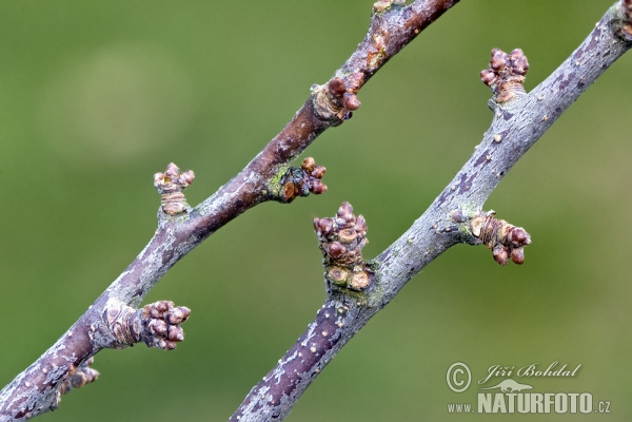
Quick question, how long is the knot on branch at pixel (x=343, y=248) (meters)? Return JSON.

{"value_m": 0.016}

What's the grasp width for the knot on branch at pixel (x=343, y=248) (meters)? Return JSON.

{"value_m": 0.009}

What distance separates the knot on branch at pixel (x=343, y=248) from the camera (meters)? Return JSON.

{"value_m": 0.217}

